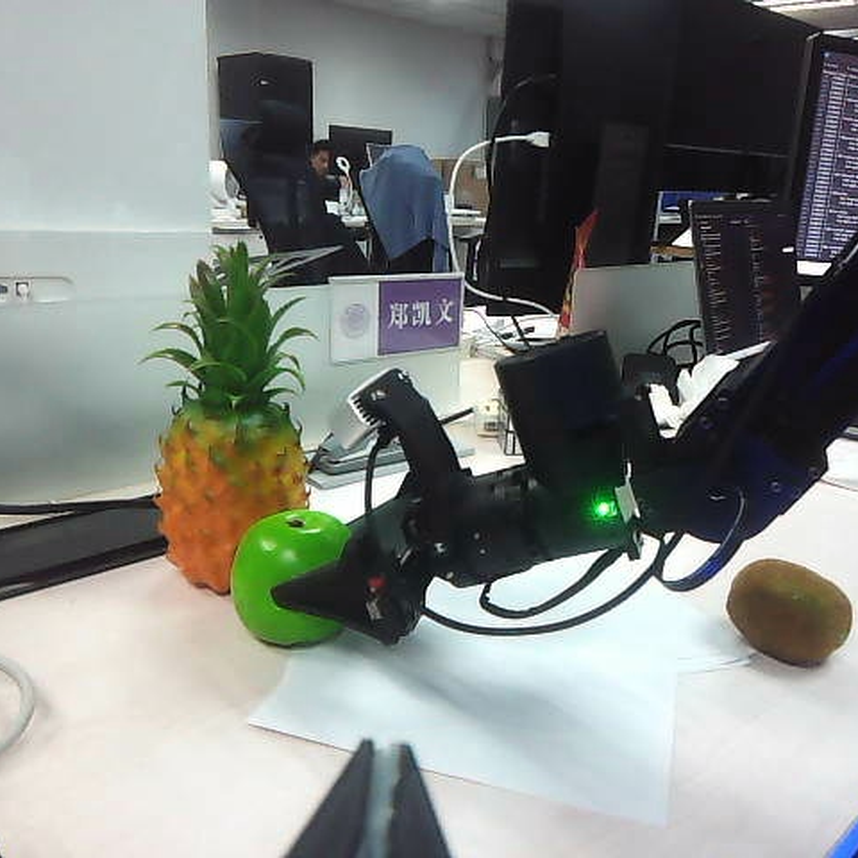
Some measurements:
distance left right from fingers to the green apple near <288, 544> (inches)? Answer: 3.8 inches left, approximately.
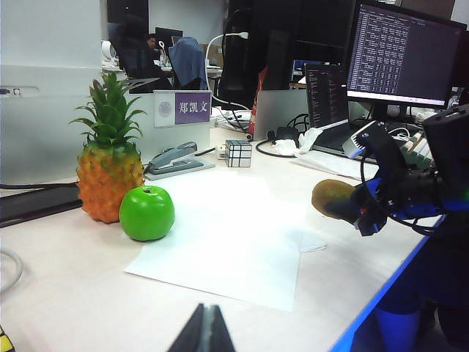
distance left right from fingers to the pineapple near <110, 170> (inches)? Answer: 7.3 inches left, approximately.
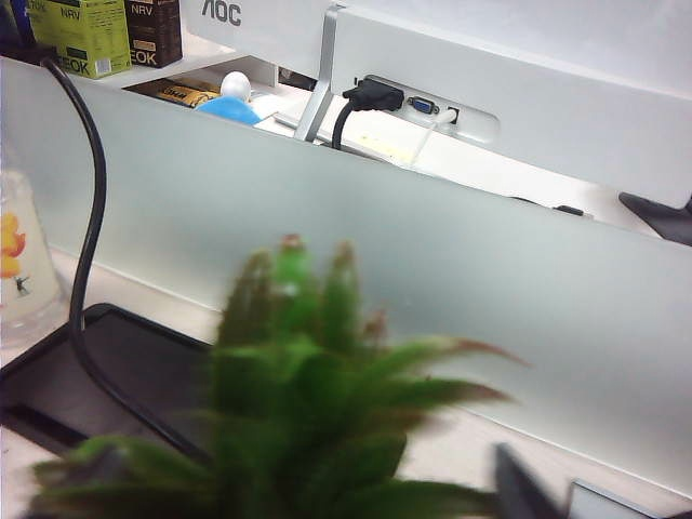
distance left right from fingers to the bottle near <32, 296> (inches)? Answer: 8.4 inches left, approximately.
